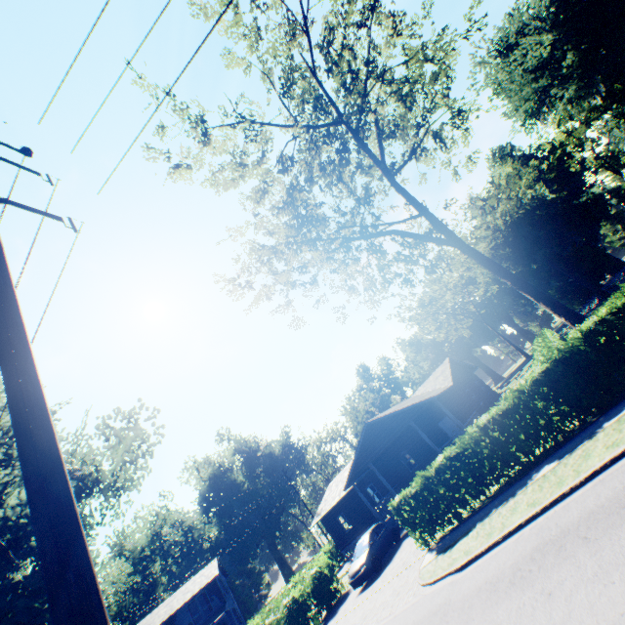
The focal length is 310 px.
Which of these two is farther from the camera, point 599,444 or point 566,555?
point 599,444

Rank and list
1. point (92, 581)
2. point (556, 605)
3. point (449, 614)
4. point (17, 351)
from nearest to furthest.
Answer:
1. point (92, 581)
2. point (17, 351)
3. point (556, 605)
4. point (449, 614)

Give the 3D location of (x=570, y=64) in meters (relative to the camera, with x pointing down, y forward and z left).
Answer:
(-29.66, 37.44, -30.94)

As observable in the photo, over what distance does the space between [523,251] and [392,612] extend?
4618 cm

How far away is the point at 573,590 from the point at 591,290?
1976 inches

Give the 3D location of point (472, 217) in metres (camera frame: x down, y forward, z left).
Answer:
(-21.79, 71.50, -36.53)

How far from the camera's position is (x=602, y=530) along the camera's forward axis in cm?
593

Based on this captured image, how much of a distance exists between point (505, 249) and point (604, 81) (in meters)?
25.4

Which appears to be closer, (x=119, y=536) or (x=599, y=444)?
(x=599, y=444)

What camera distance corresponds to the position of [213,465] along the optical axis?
74.5 metres

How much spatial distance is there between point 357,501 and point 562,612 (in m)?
28.6

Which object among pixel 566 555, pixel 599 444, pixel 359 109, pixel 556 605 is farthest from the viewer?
pixel 359 109

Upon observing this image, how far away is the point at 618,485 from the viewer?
21.9 feet

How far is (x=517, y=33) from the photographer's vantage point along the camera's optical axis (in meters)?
39.4

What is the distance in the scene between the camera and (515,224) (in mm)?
42781

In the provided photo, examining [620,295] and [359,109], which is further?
[359,109]

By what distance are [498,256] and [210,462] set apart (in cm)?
7354

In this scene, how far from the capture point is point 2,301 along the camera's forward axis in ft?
9.16

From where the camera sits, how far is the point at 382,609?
38.8 ft

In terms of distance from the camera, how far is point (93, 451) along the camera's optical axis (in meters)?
17.3

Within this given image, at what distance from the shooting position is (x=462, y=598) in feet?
26.2

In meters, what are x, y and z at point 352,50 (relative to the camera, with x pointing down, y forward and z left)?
(-12.70, 15.13, -1.92)

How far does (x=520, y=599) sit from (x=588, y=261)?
51070 millimetres
